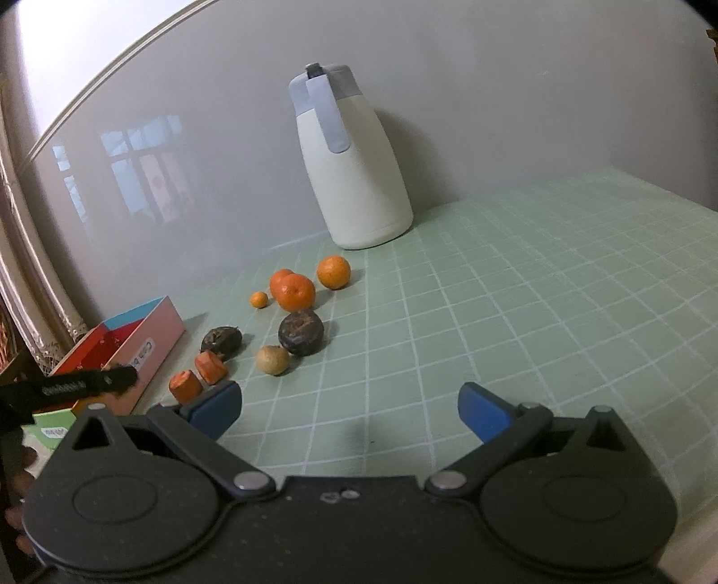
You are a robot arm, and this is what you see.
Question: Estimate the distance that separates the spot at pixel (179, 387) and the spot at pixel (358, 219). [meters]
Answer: About 0.305 m.

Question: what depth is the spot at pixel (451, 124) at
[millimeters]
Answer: Roughly 473 mm from the viewpoint.

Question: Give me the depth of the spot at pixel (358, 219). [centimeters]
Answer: Around 43.9 cm.

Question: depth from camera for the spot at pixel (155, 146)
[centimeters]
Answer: Roughly 51.5 cm.

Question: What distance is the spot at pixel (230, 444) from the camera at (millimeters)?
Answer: The spot at pixel (230, 444) sits about 212 mm away.

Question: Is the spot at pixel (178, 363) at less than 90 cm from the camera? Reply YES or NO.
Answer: YES

